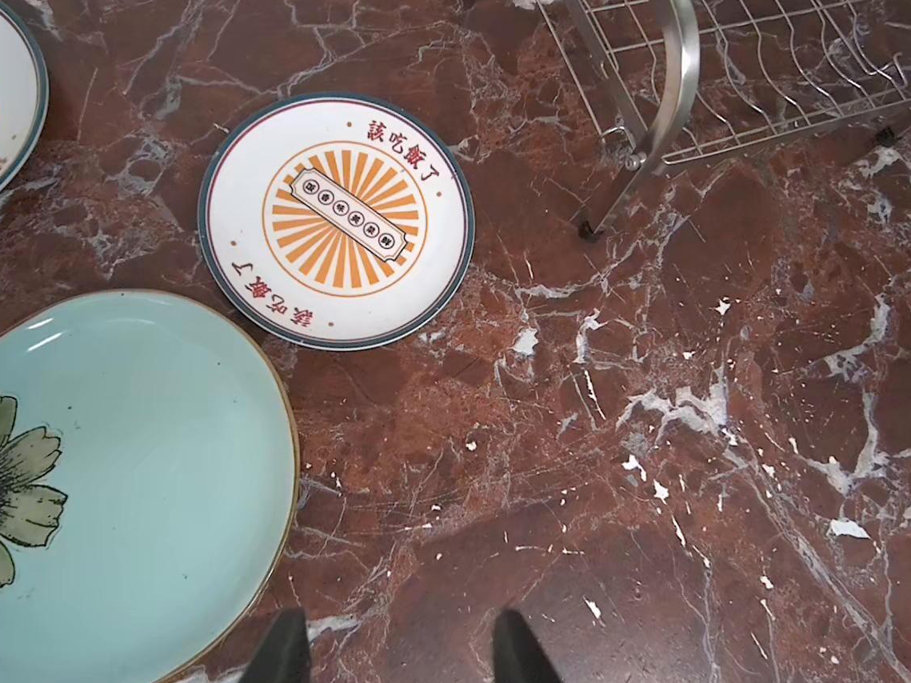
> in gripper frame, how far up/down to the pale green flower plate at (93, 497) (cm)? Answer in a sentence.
The gripper's vertical error to the pale green flower plate at (93, 497), expressed in its own frame, is 11.8 cm down.
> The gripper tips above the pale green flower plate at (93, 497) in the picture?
No.
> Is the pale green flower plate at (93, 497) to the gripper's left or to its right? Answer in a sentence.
I'd say left.
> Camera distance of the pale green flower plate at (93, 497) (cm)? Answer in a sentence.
The pale green flower plate at (93, 497) sits about 29.3 cm away.
